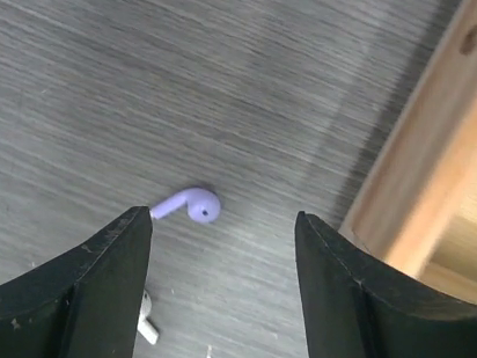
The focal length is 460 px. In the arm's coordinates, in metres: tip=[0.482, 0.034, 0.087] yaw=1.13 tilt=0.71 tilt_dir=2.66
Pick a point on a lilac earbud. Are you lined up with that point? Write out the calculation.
Lilac earbud: pixel (202, 204)
Where the gripper would land if it went straight down: (217, 179)
Offset right in the image: about -0.007 m
Offset up in the image: about -0.010 m
Image right, in the arm's axes = (cos(yaw), sin(yaw)) = (cos(1.13), sin(1.13)) = (0.427, 0.904)
Image up, in the arm's axes = (-sin(yaw), cos(yaw)) = (-0.904, 0.427)
Move = offset right * image right + offset up * image up = -0.007 * (0.427, 0.904) + (-0.010) * (-0.904, 0.427) = (0.006, -0.011) m
New position = tip + move = (0.482, 0.034) + (0.006, -0.011) = (0.488, 0.023) m
Length of the move = sqrt(0.006^2 + (-0.011)^2) = 0.013 m
Lined up (within 0.02 m)? 0.013 < 0.02, so yes
